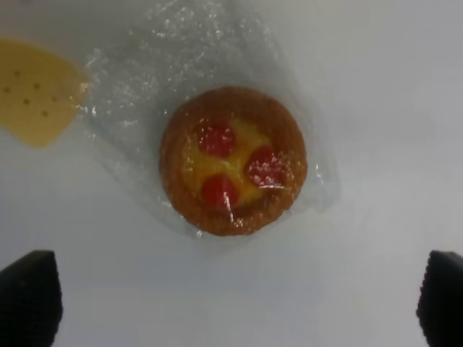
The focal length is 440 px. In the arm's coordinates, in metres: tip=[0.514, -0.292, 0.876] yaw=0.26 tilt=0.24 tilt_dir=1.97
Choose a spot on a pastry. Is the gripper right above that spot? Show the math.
Pastry: at (233, 160)
Where the gripper would land: (238, 204)
Offset right in the image: about -0.002 m
Offset up in the image: about 0.022 m
Image right, in the arm's axes = (cos(yaw), sin(yaw)) = (cos(0.26), sin(0.26)) = (0.966, 0.257)
Image up, in the arm's axes = (-sin(yaw), cos(yaw)) = (-0.257, 0.966)
Move = offset right * image right + offset up * image up = -0.002 * (0.966, 0.257) + 0.022 * (-0.257, 0.966) = (-0.008, 0.021) m
New position = tip + move = (0.514, -0.292) + (-0.008, 0.021) = (0.506, -0.271) m
Length of the move = sqrt((-0.008)^2 + 0.021^2) = 0.022 m
Lined up (within 0.02 m)? 0.022 >= 0.02, so no
